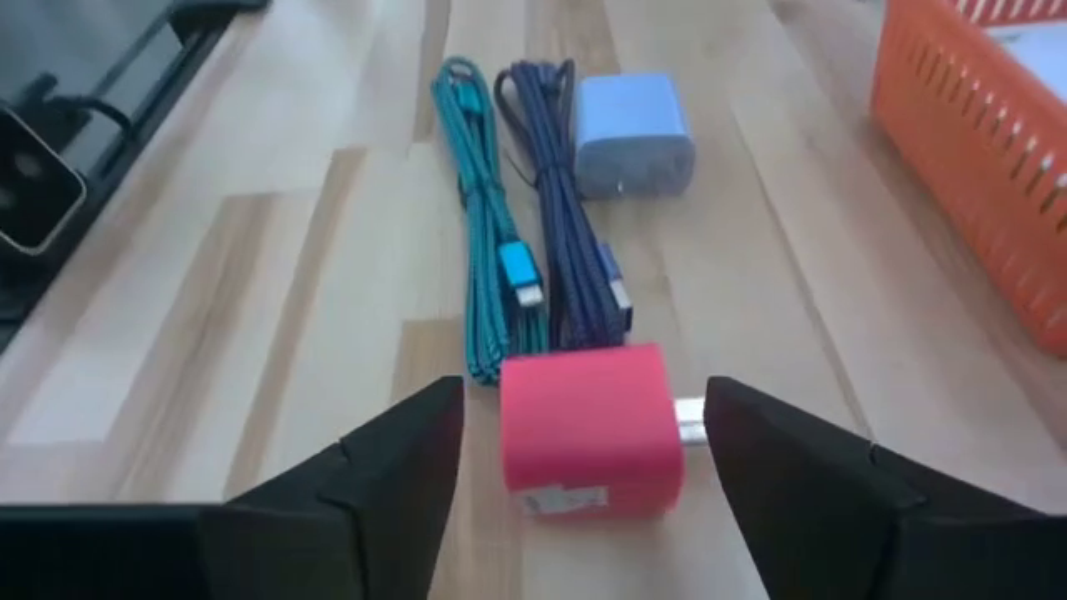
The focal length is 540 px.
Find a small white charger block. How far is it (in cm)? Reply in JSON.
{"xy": [636, 157], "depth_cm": 18.7}
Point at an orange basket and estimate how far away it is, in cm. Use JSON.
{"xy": [964, 109], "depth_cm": 16.3}
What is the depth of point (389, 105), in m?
0.26
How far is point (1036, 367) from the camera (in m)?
0.15
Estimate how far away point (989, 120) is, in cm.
15.3
